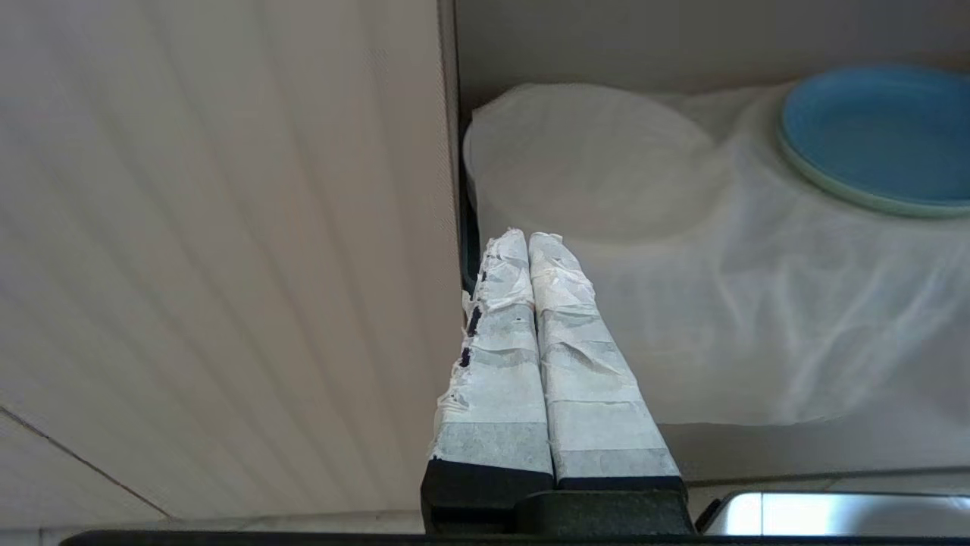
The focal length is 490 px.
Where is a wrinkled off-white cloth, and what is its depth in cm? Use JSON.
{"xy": [779, 293], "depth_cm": 39.6}
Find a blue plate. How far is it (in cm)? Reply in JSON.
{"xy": [874, 131], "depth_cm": 47.7}
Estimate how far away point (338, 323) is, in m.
0.355
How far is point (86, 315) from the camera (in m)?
0.340
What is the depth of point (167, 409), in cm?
43.2
